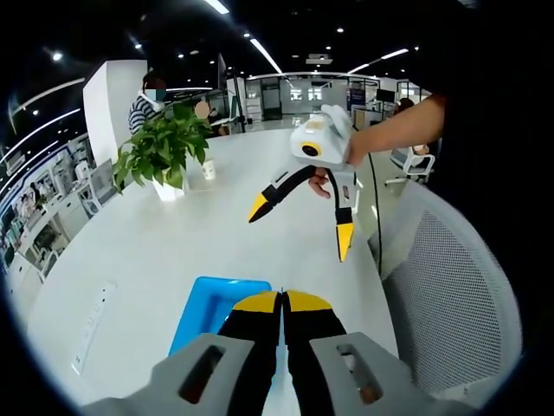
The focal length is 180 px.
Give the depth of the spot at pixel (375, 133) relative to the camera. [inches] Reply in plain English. From where the picture was taken, the spot at pixel (375, 133) is about 10.2 in away.
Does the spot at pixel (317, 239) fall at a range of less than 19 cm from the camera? nope
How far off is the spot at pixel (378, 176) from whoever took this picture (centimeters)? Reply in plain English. From the viewpoint of this photo, the spot at pixel (378, 176) is 229.7 cm away.
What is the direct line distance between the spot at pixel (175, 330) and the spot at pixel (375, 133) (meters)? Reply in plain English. The straight-line distance between the spot at pixel (175, 330) and the spot at pixel (375, 133) is 0.473 m.
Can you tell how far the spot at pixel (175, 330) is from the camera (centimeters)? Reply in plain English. Seen from the camera, the spot at pixel (175, 330) lies at a depth of 21.6 cm.
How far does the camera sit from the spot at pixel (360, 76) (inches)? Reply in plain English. The spot at pixel (360, 76) appears at a camera distance of 172.6 in.
